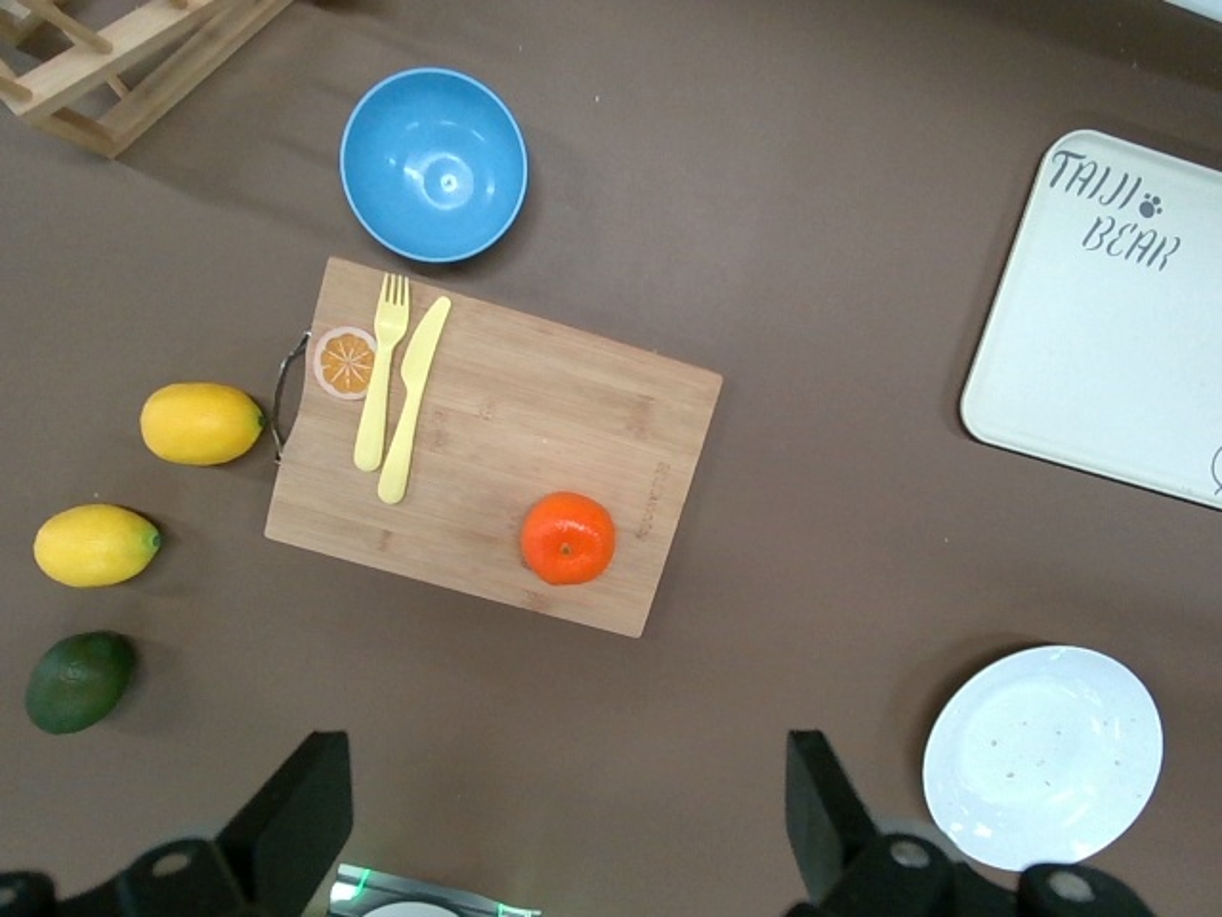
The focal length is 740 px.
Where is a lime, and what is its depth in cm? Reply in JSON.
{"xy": [79, 682], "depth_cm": 57.6}
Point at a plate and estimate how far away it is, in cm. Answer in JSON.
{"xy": [1045, 746], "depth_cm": 69.0}
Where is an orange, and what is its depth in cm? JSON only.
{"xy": [566, 530], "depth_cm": 56.7}
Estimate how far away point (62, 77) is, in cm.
47.1
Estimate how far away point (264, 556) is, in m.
0.62
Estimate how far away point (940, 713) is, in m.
0.69
